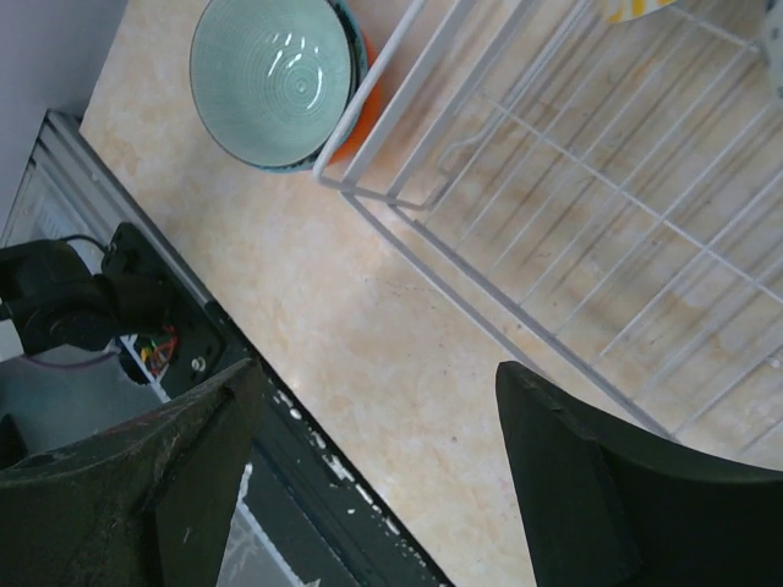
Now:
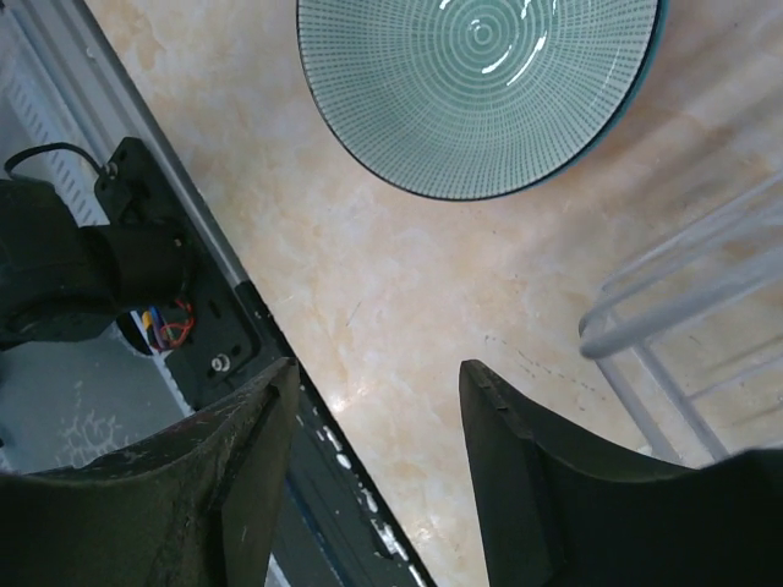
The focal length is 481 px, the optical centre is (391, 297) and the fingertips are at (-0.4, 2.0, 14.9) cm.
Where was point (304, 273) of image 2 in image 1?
[247, 279]
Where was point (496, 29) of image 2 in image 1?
[307, 82]
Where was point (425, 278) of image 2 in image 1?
[321, 253]
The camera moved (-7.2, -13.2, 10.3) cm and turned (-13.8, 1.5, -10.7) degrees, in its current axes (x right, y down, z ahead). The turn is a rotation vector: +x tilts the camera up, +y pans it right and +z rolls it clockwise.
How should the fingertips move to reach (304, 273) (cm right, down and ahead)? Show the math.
Match in image 1: (247, 279)
Lens distortion: small
Without the rotation = (247, 279) rotated by (13.8, -1.5, 10.7) degrees = (244, 130)
Shift in y = 130 - 273 = -143 px
Pixels from centre = 130 - 297 = -167 px
Depth = (focal length · move down - pixels from centre · move ahead) / shift = (481 · (-13.2) - (-167) · 10.3) / (-143) = (-6349.2 - (-1720.1)) / (-143) = -4629.1 / (-143) = 32.4 cm
Right of the camera = (x - centre x) · depth / focal length = (304 - 391) · 32.4 / 481 = -5.9 cm
Down from the camera = (y - centre y) · depth / focal length = (273 - 297) · 32.4 / 481 = -1.6 cm
Offset = (right, down, depth) - fingertips = (-5.9, -1.6, 32.4) - (-0.4, 2.0, 14.9) = (-5.5, -3.6, 17.5) cm
Would closing now pinch that exact spot? no
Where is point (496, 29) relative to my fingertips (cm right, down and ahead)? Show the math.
Match in image 1: (307, 82)
Lens distortion: small
Without the rotation = (307, 82) rotated by (13.8, -1.5, 10.7) degrees = (340, -94)
Shift in x = 340 - 496 = -156 px
Pixels from centre = 340 - 391 = -51 px
Depth = (focal length · move right - pixels from centre · move ahead) / shift = (481 · (-7.2) - (-51) · 10.3) / (-156) = (-3463.2 - (-525.3)) / (-156) = -2937.9 / (-156) = 18.8 cm
Right of the camera = (x - centre x) · depth / focal length = (496 - 391) · 18.8 / 481 = 4.1 cm
Down from the camera = (y - centre y) · depth / focal length = (29 - 297) · 18.8 / 481 = -10.5 cm
Offset = (right, down, depth) - fingertips = (4.1, -10.5, 18.8) - (-0.4, 2.0, 14.9) = (4.5, -12.5, 3.9) cm
Would closing now pinch that exact spot? no
